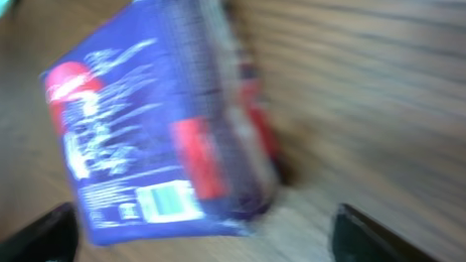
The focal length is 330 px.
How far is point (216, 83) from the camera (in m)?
0.164
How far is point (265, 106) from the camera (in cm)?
18.5
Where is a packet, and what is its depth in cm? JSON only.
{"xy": [151, 88], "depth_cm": 15.9}
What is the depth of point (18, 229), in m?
0.412
